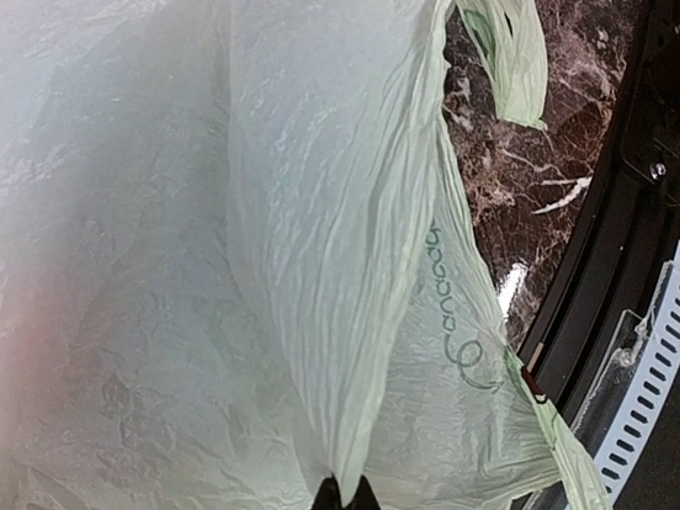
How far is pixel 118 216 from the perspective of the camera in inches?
7.01

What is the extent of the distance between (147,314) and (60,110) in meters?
0.132

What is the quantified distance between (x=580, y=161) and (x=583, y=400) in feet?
0.529

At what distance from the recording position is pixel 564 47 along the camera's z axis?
278mm

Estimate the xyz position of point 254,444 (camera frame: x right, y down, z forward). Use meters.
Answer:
(-0.034, 0.075, 0.155)

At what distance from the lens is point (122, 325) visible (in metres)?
0.167

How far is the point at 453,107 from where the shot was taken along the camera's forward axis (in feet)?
0.875

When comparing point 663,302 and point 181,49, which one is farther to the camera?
point 663,302

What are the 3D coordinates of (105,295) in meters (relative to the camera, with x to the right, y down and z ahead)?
(-0.106, 0.017, 0.170)

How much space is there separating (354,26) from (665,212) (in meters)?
0.266

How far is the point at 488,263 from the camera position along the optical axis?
0.247m

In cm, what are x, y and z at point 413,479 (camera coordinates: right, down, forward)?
(3.0, 8.9, 15.1)

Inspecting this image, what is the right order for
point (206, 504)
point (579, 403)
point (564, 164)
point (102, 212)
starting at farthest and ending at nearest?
point (564, 164)
point (579, 403)
point (102, 212)
point (206, 504)

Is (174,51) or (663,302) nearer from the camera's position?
(174,51)

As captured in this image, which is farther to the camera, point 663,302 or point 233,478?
point 663,302

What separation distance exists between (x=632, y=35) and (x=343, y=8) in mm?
308

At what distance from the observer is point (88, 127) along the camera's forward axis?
0.188 meters

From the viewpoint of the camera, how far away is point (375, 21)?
0.481 ft

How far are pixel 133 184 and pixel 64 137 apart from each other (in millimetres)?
59

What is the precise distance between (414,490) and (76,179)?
0.697ft

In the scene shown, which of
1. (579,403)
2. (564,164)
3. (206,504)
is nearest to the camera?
(206,504)

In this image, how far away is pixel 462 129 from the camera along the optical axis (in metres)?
0.264

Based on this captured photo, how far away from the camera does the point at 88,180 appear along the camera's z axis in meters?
0.182
